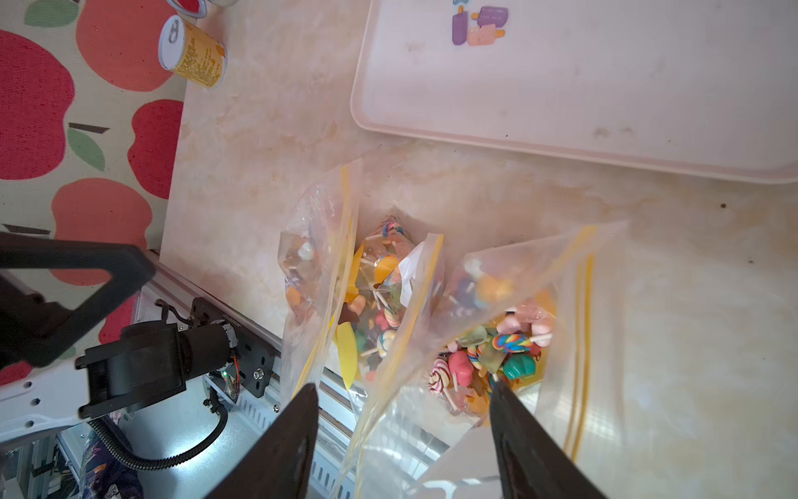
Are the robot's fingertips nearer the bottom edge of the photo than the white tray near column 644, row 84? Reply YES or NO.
YES
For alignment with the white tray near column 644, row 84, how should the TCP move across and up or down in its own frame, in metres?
right: 0.187, up: 0.093
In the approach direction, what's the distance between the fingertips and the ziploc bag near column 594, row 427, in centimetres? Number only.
7.6
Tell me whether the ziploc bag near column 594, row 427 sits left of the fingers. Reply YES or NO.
NO
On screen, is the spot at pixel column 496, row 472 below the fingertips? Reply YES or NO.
YES
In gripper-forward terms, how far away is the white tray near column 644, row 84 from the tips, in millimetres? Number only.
183
